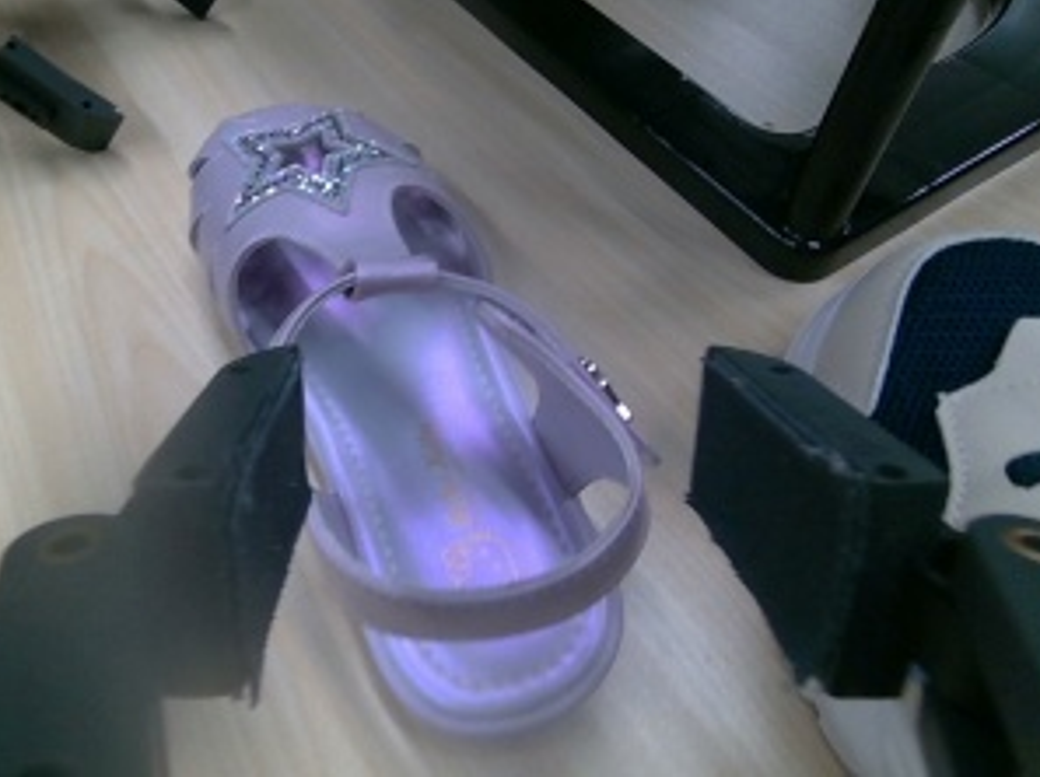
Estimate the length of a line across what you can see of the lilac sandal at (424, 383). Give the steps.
True span ≈ 16.4 cm
Endpoints: (286, 107), (582, 699)
Span in the image = √((582 - 286)² + (699 - 107)²) = 662 px
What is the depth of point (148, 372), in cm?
21.3
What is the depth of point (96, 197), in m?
0.255
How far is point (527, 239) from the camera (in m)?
0.230
